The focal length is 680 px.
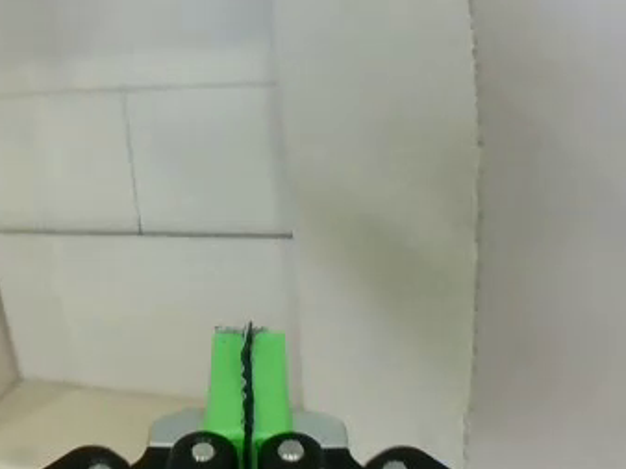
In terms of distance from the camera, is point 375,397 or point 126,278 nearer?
point 375,397

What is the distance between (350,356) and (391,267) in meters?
0.048

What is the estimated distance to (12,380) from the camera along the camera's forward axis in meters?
0.503

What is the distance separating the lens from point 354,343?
0.306m

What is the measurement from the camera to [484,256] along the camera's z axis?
15.23 inches

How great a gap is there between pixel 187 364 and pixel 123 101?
187 mm

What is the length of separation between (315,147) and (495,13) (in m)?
0.140

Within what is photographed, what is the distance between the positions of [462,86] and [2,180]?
1.122 ft

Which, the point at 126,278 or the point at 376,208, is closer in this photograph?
the point at 376,208

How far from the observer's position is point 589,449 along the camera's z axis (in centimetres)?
41.1

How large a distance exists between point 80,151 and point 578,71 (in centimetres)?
31.3

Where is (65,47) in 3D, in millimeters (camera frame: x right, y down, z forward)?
(-158, -121, 405)

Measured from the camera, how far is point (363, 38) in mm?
263

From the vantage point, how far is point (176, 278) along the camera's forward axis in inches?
17.39

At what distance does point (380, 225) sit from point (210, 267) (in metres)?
0.176

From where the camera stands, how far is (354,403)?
316mm

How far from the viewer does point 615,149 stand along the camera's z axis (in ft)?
1.146

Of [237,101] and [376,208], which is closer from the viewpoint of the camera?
[376,208]

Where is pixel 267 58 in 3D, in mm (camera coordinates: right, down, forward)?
(-24, -101, 378)

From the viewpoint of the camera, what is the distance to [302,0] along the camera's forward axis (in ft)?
0.862

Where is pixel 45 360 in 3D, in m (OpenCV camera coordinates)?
(-0.208, 0.102, 0.498)
